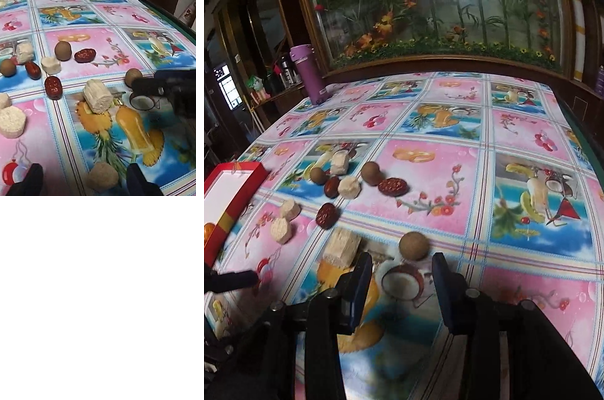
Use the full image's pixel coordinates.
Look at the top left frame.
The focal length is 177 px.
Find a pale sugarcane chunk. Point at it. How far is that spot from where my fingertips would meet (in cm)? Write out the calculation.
Where the fingertips would meet: at (83, 169), depth ≈ 13.1 cm
Pale sugarcane chunk: at (102, 176), depth ≈ 13.1 cm
Ahead = object depth - fingertip depth = 13.1 - 13.1 = 0.0 cm
Right of the fingertips ≈ 1.5 cm
Down from the fingertips ≈ 0.6 cm
Straight-line distance = √(ahead² + right² + down²) = √(0.0² + 1.5² + 0.6²) = 1.6 cm
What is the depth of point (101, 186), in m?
0.13
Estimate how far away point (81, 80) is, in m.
0.21
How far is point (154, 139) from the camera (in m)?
0.17
